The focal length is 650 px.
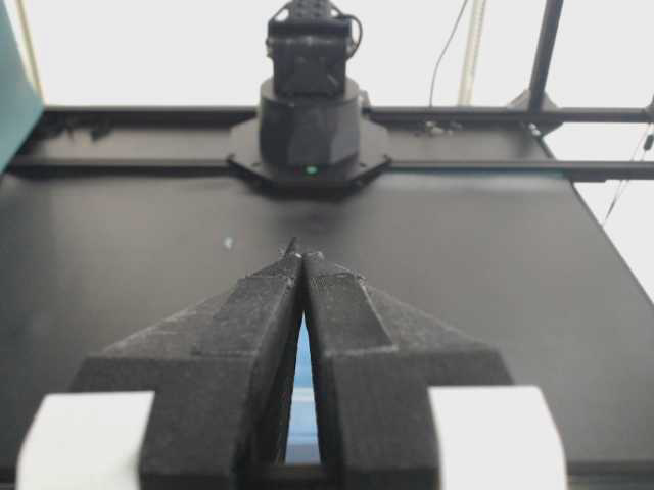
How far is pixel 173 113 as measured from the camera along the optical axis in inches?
32.54
